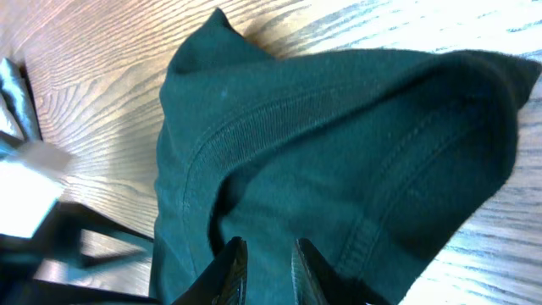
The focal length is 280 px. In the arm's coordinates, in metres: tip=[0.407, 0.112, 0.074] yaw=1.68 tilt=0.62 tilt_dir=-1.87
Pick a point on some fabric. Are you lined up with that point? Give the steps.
Fabric: pixel (341, 148)
Where the gripper would land, going straight down: (336, 195)
Offset right in the picture: about 0.001 m
Offset up in the picture: about 0.026 m
Picture right, in the arm's axes = (cos(yaw), sin(yaw)) = (cos(1.68), sin(1.68)) = (-0.109, 0.994)
Picture up, in the arm's axes = (-sin(yaw), cos(yaw)) = (-0.994, -0.109)
Move = offset right * picture right + offset up * picture up = 0.001 * (-0.109, 0.994) + 0.026 * (-0.994, -0.109) = (-0.026, -0.002) m
Goal = tip + move = (0.407, 0.112) + (-0.026, -0.002) = (0.381, 0.110) m
Distance to move = sqrt((-0.026)^2 + (-0.002)^2) = 0.026 m
Lined up (within 0.02 m)? 0.026 >= 0.02, so no
